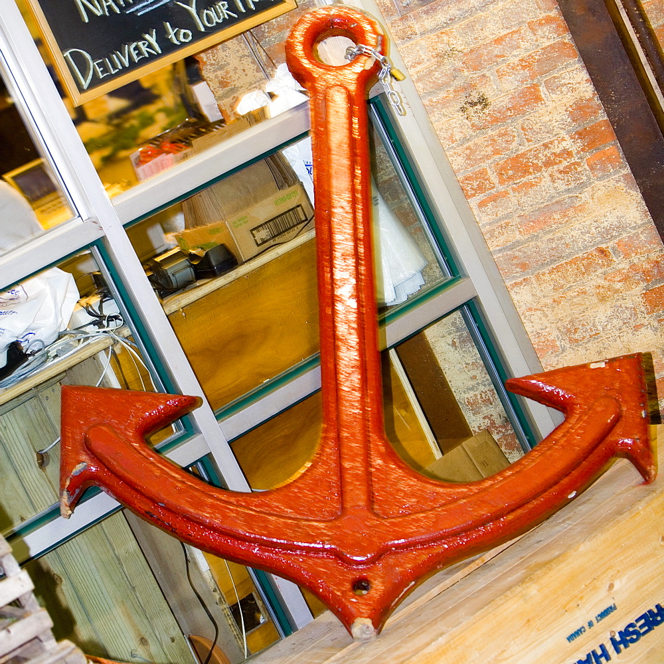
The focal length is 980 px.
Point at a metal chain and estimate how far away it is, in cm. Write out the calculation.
Position in the image: (382, 74)
Endpoints: (359, 44), (405, 114)
Apparent size = sqrt((405 - 359)**2 + (114 - 44)**2) = 84 px
Physical size ~ 19.2 cm
Depth = focal length * physical size / apparent size = 980 * 19.2 / 84 = 224.0 cm
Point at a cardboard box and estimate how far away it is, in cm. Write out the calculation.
Position in the image: (255, 225)
Endpoints: (180, 248), (311, 206)
Apparent size = sqrt((311 - 180)**2 + (248 - 206)**2) = 138 px
Physical size ~ 34.5 cm
Depth = focal length * physical size / apparent size = 980 * 34.5 / 138 = 245.0 cm
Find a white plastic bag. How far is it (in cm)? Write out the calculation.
Position in the image: (394, 255)
Endpoints: (372, 180), (404, 301)
Apparent size = sqrt((404 - 372)**2 + (301 - 180)**2) = 125 px
Physical size ~ 32.0 cm
Depth = focal length * physical size / apparent size = 980 * 32.0 / 125 = 250.9 cm
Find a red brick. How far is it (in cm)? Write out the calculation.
Position in the image: (538, 63)
Endpoints: (498, 78), (575, 48)
Apparent size = sqrt((575 - 498)**2 + (78 - 48)**2) = 83 px
Physical size ~ 20.7 cm
Depth = focal length * physical size / apparent size = 980 * 20.7 / 83 = 244.4 cm
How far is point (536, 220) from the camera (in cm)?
251.2
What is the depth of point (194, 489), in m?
1.886
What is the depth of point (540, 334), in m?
2.526
